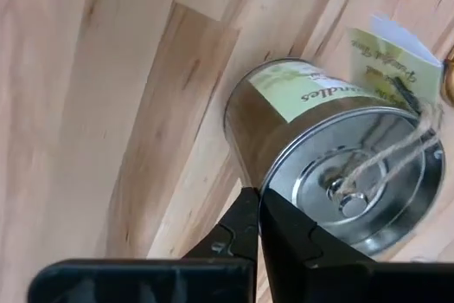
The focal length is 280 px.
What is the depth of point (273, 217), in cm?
8.0
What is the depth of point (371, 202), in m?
0.122
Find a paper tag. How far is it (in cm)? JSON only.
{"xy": [292, 83], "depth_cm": 13.9}
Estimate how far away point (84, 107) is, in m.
0.181
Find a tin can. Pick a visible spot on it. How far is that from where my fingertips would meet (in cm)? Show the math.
Where the fingertips would meet: at (257, 207), depth: about 11.0 cm
Tin can: at (310, 125), depth: about 10.3 cm
Forward = object depth - fingertip depth = 10.3 - 11.0 = -0.7 cm
Right of the fingertips: about 1.9 cm
Down from the fingertips: about -3.1 cm
Distance = sqrt(forward^2 + right^2 + down^2) = sqrt((-0.7)^2 + 1.9^2 + (-3.1)^2) = 3.7 cm
